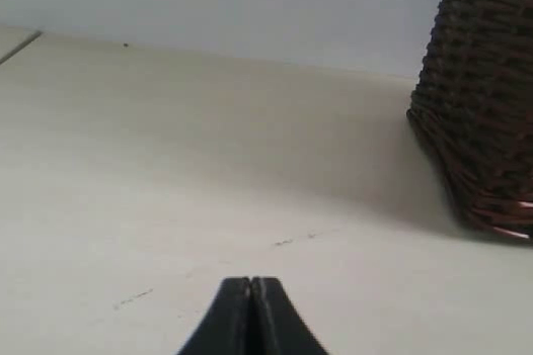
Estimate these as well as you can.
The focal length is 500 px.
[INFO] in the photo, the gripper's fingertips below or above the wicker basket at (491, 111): below
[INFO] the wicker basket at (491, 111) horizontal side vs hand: right
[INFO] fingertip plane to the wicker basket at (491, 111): 29.1 cm
